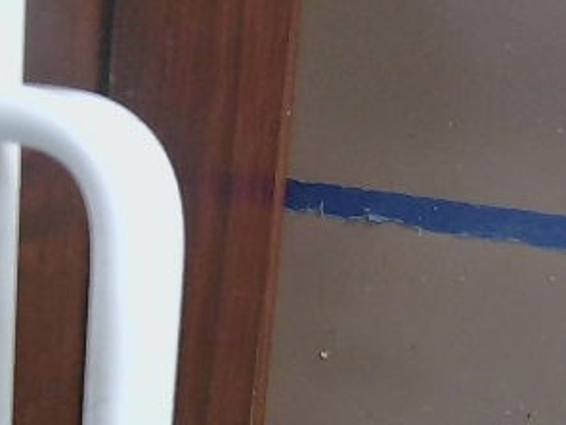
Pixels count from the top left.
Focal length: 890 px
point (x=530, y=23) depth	25.1 centimetres
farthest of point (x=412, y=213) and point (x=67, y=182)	Point (x=412, y=213)
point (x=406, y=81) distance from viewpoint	26.3 centimetres
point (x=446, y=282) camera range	26.3 centimetres
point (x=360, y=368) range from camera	27.4 centimetres
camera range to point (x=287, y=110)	27.0 centimetres
